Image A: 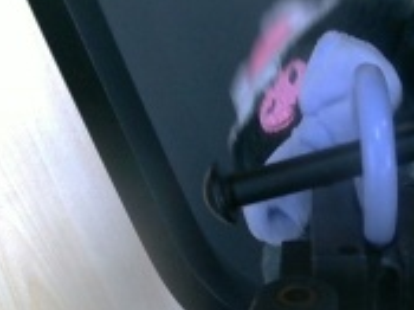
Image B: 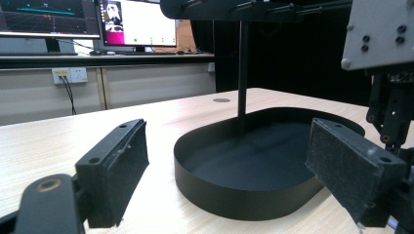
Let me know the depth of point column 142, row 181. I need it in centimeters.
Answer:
23.2
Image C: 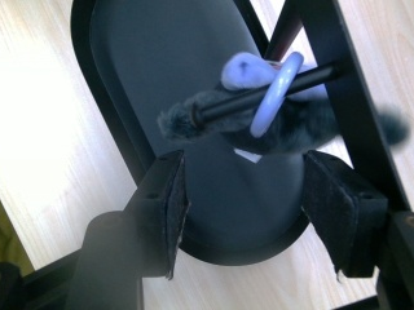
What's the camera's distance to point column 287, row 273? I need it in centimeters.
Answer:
27.6
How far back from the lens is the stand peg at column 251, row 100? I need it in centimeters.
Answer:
8.4
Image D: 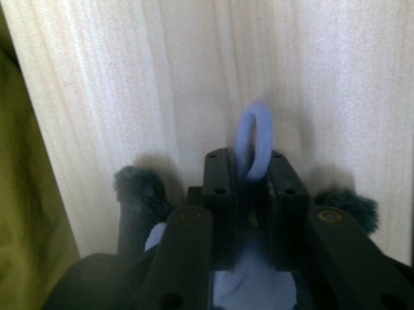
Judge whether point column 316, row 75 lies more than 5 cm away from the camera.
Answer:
Yep
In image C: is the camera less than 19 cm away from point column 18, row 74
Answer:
Nope
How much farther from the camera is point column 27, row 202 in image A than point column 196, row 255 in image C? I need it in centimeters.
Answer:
4.1
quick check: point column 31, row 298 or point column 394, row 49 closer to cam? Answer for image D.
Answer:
point column 394, row 49
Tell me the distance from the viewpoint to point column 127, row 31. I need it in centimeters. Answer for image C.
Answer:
26.6
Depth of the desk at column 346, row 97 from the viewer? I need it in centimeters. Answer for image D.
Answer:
9.2
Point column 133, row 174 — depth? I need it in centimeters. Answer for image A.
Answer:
27.8
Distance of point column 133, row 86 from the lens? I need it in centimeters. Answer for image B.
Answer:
146.4
